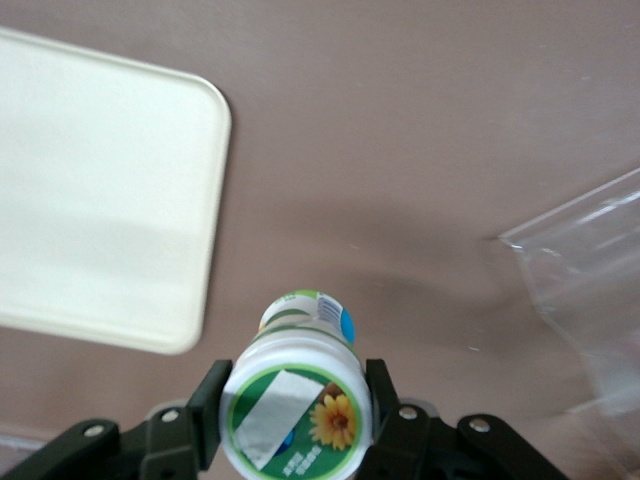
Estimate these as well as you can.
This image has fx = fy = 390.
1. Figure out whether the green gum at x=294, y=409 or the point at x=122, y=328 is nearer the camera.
The green gum at x=294, y=409.
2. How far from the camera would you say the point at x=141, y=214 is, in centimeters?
35.9 centimeters.
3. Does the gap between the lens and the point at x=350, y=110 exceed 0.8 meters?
Nope.
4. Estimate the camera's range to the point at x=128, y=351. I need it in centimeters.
40.2 centimeters.
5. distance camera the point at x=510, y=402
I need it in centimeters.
43.4 centimeters.
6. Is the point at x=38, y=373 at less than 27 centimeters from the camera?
Nope.
